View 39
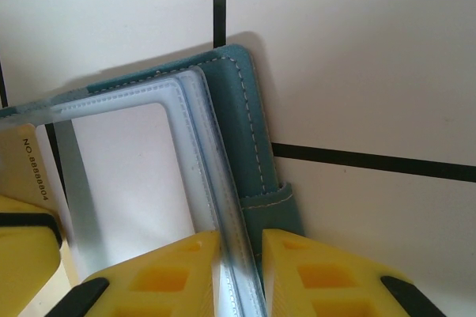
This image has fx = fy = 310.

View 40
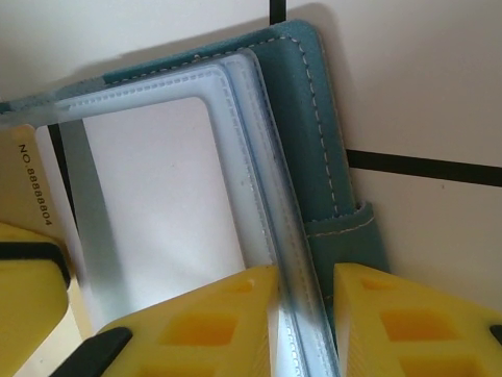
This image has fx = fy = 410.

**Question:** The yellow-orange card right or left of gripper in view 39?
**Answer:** left

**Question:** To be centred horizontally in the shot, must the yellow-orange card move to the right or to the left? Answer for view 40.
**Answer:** right

